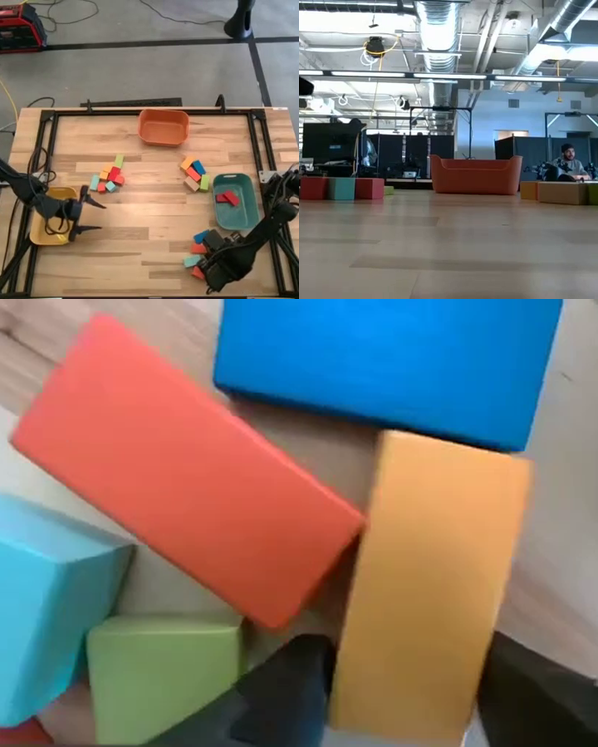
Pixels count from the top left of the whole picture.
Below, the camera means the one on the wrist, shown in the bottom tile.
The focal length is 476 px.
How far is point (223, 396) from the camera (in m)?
0.100
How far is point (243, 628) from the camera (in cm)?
10.1
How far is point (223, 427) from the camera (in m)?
0.080
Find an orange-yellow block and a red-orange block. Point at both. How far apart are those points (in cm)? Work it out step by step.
Orange-yellow block: pixel (428, 577), depth ≈ 8.7 cm
Red-orange block: pixel (188, 491), depth ≈ 8.1 cm
Difference across the image ≈ 4.4 cm
Depth difference = 8.7 - 8.1 = 0.6 cm
Straight-line distance = √(difference across the image² + depth difference²) = √(4.4² + 0.6²) = 4.4 cm
